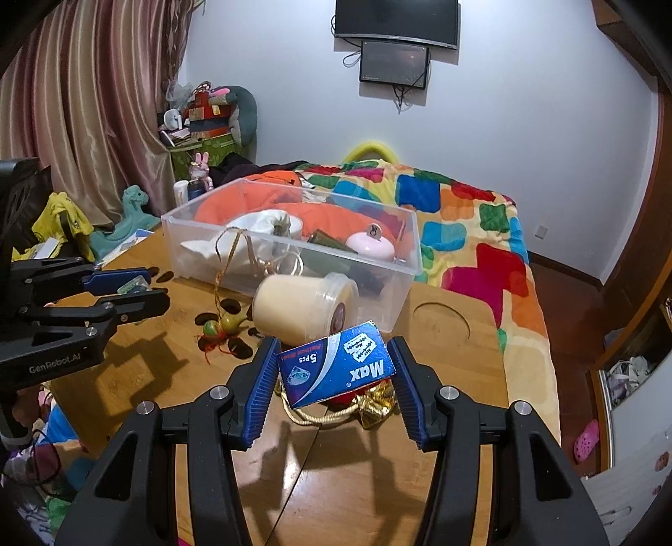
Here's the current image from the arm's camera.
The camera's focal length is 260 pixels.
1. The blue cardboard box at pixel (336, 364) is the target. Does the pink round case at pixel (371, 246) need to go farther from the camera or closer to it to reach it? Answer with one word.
Closer.
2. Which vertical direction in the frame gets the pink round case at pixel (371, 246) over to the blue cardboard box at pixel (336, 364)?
Down.
